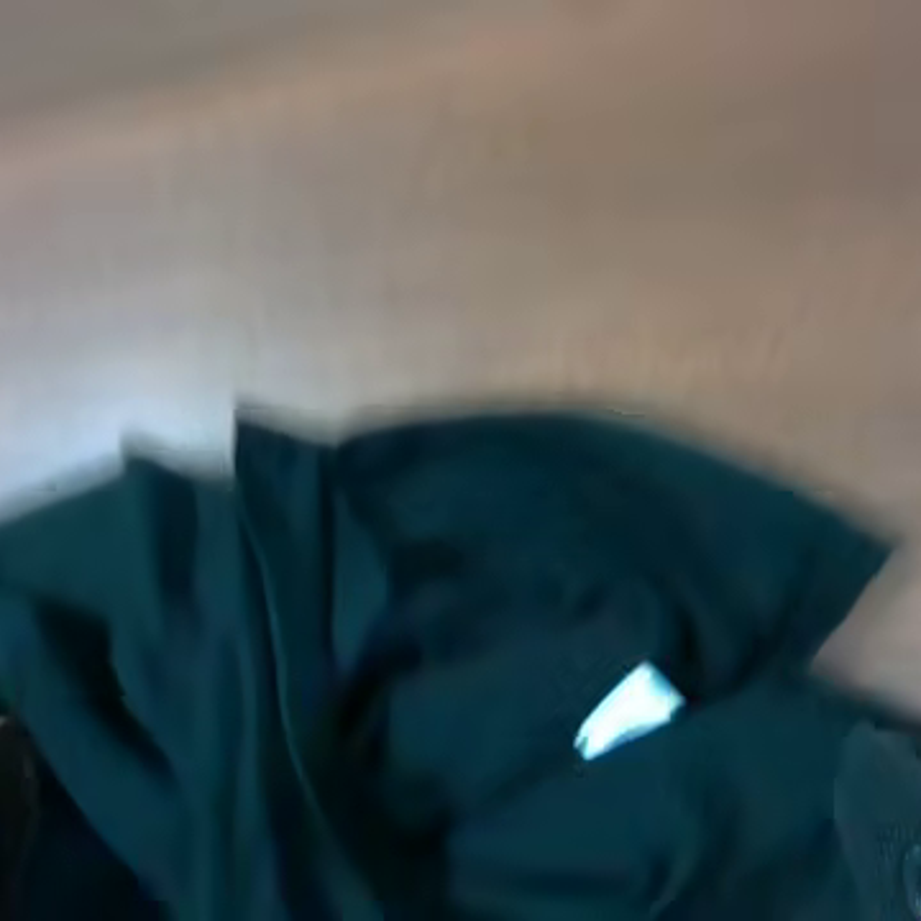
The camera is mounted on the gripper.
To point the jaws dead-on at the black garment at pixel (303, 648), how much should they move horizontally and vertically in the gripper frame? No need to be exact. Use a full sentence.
To center the black garment at pixel (303, 648) on the tool axis, the gripper moves 2 in to the left and 4 in down.
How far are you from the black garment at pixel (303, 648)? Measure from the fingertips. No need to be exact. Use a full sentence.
Right now, the black garment is 7 in from the gripper tips.
